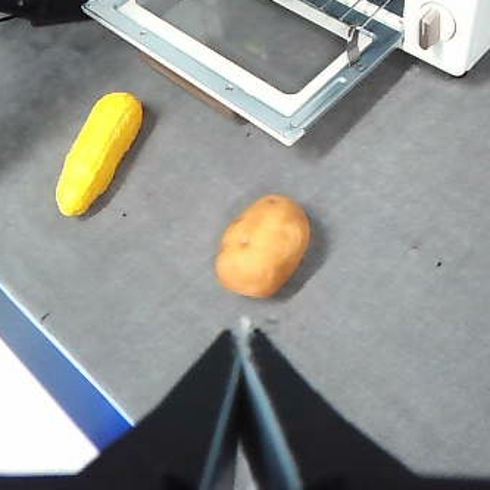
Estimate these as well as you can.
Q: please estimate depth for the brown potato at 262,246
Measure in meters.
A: approx. 0.50 m
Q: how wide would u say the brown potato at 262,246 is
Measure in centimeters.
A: approx. 6 cm
